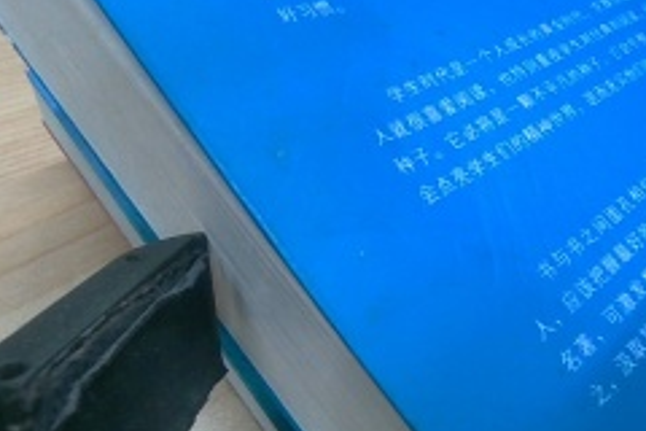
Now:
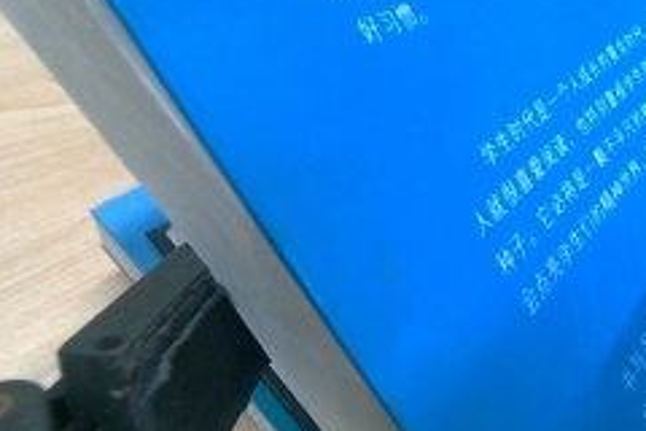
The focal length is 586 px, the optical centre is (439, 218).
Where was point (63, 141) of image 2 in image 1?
hidden
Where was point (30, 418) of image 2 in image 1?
on the gripper
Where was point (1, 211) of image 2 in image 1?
out of view
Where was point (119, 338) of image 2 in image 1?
on the gripper
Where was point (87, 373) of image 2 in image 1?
on the gripper
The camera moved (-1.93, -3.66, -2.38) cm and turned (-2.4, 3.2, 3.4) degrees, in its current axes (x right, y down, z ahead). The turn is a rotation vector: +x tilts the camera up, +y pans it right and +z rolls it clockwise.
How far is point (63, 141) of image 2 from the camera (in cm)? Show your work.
Same point in image 1: hidden, so can't triangulate
Depth by eye ≈ 21.7 cm
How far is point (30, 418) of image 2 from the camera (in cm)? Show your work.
Same point in image 1: it moves with the camera, so can't triangulate
Depth by eye ≈ 5.8 cm
